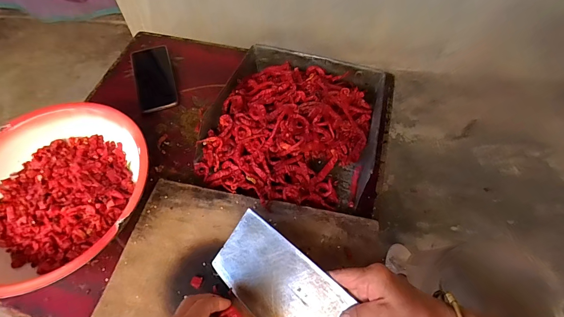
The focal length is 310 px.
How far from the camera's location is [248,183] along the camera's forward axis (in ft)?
1.57

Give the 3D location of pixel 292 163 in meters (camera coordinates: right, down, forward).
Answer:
(0.018, 0.008, 0.503)

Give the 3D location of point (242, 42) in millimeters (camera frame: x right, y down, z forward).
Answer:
(-149, -433, 1140)

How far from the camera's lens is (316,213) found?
44.8 centimetres

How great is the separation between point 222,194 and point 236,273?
4.77 inches

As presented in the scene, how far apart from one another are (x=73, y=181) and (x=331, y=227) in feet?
1.31

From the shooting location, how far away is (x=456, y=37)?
1177mm

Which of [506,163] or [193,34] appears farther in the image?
[193,34]

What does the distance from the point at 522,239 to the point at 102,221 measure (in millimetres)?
1042

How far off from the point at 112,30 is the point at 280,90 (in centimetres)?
117.5

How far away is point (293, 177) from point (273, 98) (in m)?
0.14

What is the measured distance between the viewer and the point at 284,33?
111.4 cm

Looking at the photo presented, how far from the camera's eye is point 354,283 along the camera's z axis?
12.83 inches

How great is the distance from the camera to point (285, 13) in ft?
3.46

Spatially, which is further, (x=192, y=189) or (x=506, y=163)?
(x=506, y=163)

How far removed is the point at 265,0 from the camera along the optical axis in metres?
1.02

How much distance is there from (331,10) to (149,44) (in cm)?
65.5

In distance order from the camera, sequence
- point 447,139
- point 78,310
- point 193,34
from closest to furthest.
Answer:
point 78,310, point 447,139, point 193,34

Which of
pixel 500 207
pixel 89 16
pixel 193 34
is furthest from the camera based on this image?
pixel 89 16

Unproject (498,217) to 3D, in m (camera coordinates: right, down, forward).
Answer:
(0.640, 0.176, 0.904)

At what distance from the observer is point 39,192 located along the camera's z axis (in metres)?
0.47

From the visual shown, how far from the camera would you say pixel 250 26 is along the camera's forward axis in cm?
109.5

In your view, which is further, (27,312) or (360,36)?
(360,36)
